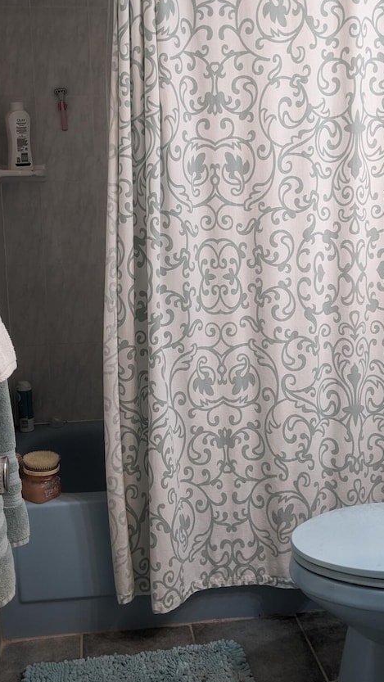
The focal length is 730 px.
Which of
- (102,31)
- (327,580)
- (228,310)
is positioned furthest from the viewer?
(102,31)

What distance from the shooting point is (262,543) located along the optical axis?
222 centimetres

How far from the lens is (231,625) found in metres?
2.27

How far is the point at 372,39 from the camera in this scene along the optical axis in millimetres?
1985

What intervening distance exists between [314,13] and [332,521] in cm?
134

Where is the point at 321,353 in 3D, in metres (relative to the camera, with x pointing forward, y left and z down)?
(2.13, -0.37, 0.03)

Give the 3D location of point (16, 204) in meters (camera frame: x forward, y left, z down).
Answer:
(2.73, 0.66, -0.52)

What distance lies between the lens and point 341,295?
2.11m

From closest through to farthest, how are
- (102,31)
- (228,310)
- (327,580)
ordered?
1. (327,580)
2. (228,310)
3. (102,31)

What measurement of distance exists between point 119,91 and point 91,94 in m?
0.90

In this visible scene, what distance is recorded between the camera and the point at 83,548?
2174 millimetres

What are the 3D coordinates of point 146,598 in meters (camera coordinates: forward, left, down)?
(2.24, 0.14, 0.77)

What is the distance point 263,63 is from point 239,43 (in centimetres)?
8

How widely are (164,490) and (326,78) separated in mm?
1213

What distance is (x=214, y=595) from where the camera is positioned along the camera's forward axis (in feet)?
7.50

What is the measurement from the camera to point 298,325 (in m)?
2.09

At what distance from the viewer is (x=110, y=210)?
1930mm

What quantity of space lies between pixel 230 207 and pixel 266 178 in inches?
5.0

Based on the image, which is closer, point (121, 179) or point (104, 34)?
point (121, 179)

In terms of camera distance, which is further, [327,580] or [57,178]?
[57,178]

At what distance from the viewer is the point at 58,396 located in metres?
2.90

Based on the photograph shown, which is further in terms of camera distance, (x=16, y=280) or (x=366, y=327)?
(x=16, y=280)

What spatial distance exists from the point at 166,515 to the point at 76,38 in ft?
5.73
